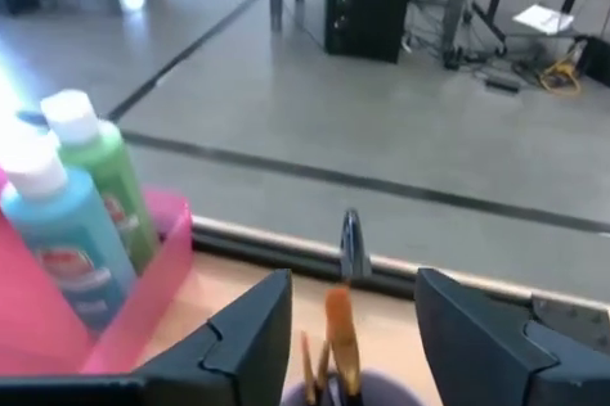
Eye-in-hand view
Prompt: To pass between the paintbrush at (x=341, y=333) and the blue bottle at (x=52, y=207) without going around either, which side of the paintbrush should the fingers skim past, right or left?
a. right
b. left
Response: b.

Prompt: Rejecting the object shown higher in the frame, which of the paintbrush or the green bottle at (x=92, y=150) would be chosen?
a. the paintbrush
b. the green bottle
Response: a.

Prompt: Applying a synthetic depth-of-field filter focused right near the lens, which would lose less detail, the green bottle at (x=92, y=150) or the paintbrush?
a. the paintbrush
b. the green bottle
Response: a.

Prompt: Suppose the image were accidentally flipped left-to-right. On which side of centre would the green bottle at (x=92, y=150) then be, left or right?
a. right
b. left
Response: a.

Prompt: If the paintbrush were pulled directly toward the green bottle at (x=92, y=150), would it move to the left or right in the image?
a. right
b. left
Response: b.

